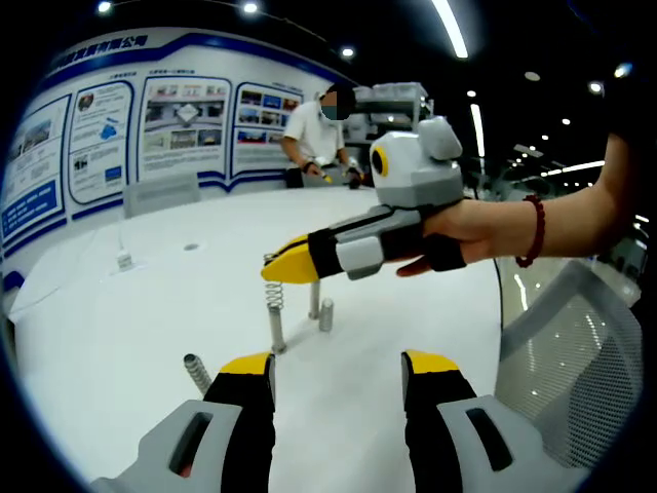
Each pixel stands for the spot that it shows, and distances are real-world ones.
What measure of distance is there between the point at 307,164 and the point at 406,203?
4.205ft

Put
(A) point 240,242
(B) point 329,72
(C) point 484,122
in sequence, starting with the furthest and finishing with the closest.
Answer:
1. (C) point 484,122
2. (B) point 329,72
3. (A) point 240,242

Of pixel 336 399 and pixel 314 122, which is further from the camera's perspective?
pixel 314 122

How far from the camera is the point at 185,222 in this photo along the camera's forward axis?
608 millimetres

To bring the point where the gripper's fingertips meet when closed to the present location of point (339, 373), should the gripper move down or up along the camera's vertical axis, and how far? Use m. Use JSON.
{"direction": "down", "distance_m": 0.065}

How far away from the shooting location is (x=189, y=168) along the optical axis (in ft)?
5.45

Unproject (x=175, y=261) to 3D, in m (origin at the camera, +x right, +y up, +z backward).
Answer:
(-0.330, -0.020, -0.364)

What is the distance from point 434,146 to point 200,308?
0.33 m

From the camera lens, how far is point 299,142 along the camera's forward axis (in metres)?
1.38

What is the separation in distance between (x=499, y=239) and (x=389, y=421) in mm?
186

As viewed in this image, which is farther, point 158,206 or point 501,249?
point 158,206

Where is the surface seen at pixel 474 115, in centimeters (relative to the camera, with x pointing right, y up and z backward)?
(307.8, 297.3, -331.6)

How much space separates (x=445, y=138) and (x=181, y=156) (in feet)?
7.32

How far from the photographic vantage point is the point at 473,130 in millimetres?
3562

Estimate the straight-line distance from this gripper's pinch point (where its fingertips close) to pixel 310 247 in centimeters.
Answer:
7.9

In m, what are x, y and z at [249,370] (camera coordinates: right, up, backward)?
(-0.038, -0.054, -0.084)

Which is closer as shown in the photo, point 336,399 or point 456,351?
point 336,399

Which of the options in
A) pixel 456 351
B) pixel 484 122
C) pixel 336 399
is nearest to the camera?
pixel 336 399

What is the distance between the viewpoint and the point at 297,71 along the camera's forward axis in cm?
206.7

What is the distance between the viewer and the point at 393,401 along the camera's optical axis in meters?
0.17

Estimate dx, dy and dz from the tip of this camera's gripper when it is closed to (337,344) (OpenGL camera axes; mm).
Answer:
(0, -48, -118)

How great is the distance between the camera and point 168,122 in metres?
1.28

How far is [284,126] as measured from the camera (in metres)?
2.33

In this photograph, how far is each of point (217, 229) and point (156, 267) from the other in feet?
0.80

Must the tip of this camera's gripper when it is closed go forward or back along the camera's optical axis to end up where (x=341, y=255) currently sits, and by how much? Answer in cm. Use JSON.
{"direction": "forward", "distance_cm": 3.5}

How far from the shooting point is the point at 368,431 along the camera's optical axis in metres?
0.14

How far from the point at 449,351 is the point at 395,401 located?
0.10 metres
